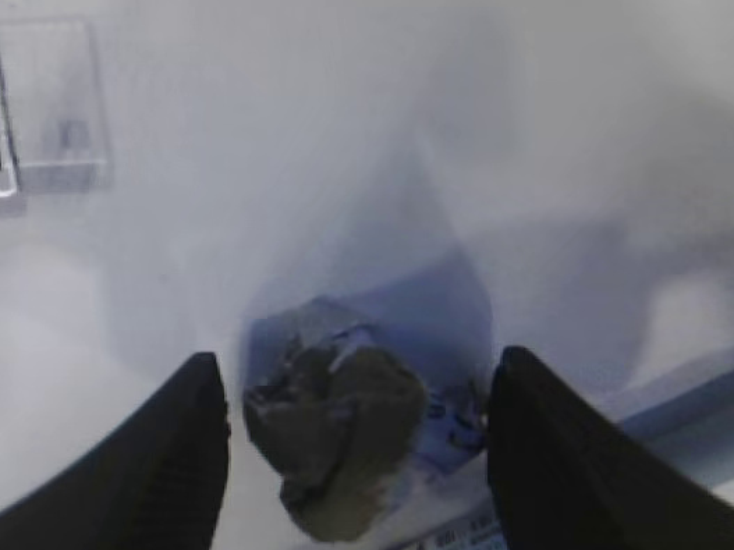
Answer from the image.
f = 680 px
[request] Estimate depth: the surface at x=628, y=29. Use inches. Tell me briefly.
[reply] About 4.2 inches from the camera.
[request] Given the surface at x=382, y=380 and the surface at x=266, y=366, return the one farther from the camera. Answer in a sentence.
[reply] The surface at x=266, y=366 sits farther back.
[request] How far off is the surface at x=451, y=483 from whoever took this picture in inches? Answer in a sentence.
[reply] That's 5.3 inches.
